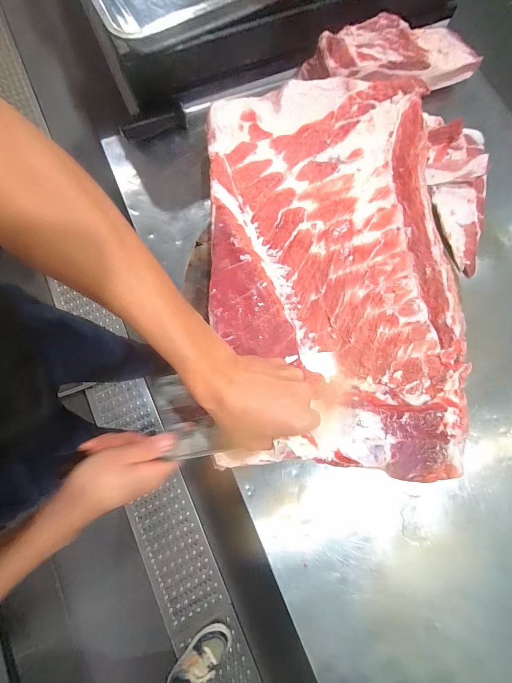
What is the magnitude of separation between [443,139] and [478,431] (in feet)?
1.784

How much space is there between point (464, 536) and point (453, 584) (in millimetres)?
67

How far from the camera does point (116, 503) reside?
0.932 feet

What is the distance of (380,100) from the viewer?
0.411m

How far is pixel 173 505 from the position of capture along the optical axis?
1109 millimetres

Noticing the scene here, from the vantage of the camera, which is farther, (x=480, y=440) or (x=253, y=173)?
(x=480, y=440)

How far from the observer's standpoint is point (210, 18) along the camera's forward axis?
43.2 cm

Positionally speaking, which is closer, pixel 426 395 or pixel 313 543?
pixel 426 395

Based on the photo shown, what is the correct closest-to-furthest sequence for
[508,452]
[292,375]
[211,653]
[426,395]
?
[292,375] → [426,395] → [508,452] → [211,653]

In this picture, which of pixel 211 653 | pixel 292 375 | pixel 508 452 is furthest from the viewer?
pixel 211 653

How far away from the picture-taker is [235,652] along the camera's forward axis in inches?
40.86

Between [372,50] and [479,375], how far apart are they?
604 mm

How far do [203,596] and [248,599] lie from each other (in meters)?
0.389

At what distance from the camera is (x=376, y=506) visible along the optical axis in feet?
1.489

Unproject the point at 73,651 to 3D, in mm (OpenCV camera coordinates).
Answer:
(-656, 1116, 1015)

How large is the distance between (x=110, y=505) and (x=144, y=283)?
0.232m

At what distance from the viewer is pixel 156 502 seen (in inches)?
43.70

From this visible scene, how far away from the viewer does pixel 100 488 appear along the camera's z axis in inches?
10.86

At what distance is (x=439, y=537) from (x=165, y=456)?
1.450ft

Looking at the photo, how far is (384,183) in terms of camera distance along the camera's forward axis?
1.289 feet

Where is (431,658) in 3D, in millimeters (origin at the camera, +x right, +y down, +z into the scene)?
(243, 438, 390)

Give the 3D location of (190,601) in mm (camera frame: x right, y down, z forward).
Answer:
(-245, 976, 1060)

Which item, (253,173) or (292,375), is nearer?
(292,375)
